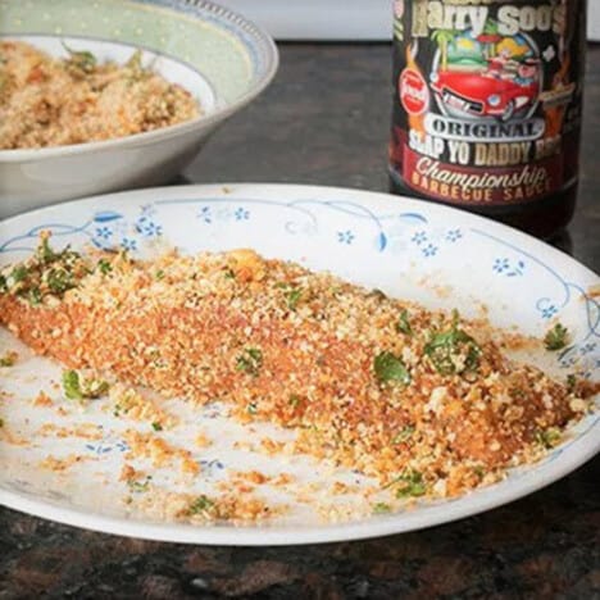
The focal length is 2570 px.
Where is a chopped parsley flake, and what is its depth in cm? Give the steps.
Location: (453, 350)
Edge pixels: (433, 333), (476, 369)
Size in the image = sqrt((476 - 433)^2 + (369 - 333)^2) = 56 px
Physical size: about 2.0 cm
Depth = focal length * physical size / size in the image = 2570 * 2.0 / 56 = 91.8 cm
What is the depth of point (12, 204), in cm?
108.5
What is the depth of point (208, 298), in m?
0.98
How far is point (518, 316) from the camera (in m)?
1.01
